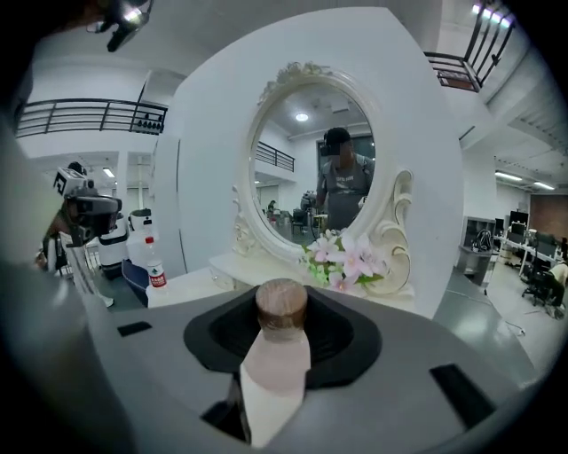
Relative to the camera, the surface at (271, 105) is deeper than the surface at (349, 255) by 0.21 m.
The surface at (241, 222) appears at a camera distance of 0.57 m.
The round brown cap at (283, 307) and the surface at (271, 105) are 0.62 m apart.
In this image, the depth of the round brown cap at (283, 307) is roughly 0.08 m.
